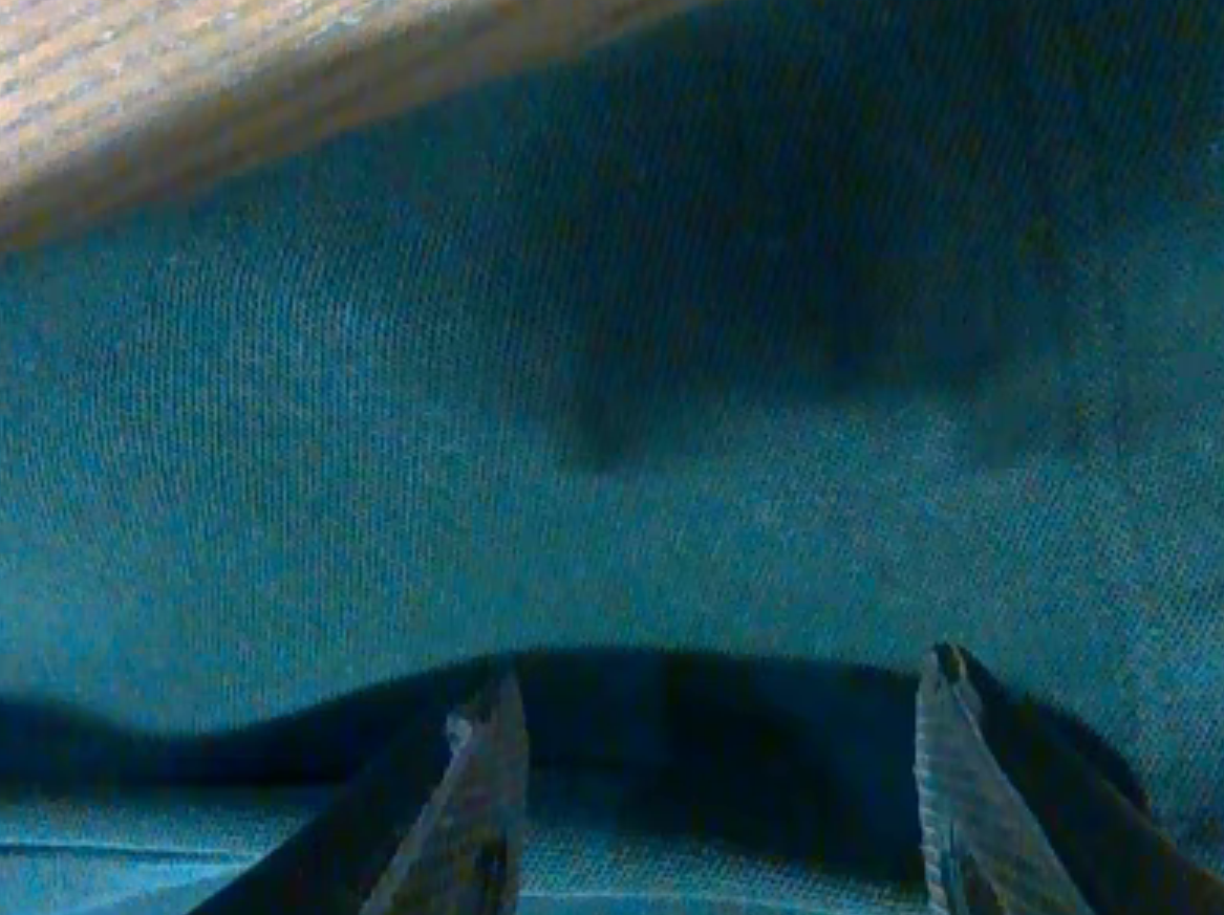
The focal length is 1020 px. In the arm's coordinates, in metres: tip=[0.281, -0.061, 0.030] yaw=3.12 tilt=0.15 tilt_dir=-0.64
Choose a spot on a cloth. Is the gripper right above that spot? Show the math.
Cloth: pixel (712, 350)
Spot straight below the gripper: (752, 530)
Offset right in the image ≈ -0.005 m
Offset up in the image ≈ 0.025 m
Image right, in the arm's axes = (cos(yaw), sin(yaw)) = (cos(3.12), sin(3.12)) = (-1.000, 0.022)
Image up, in the arm's axes = (-sin(yaw), cos(yaw)) = (-0.022, -1.000)
Move = offset right · image right + offset up · image up = -0.005 · (-1.000, 0.022) + 0.025 · (-0.022, -1.000) = (0.004, -0.025) m
Target = tip + move = (0.281, -0.061) + (0.004, -0.025) = (0.285, -0.086) m
Distance to move = √(0.004² + (-0.025)²) = 0.025 m
Lined up (within 0.02 m)? 0.025 ≥ 0.02, so no
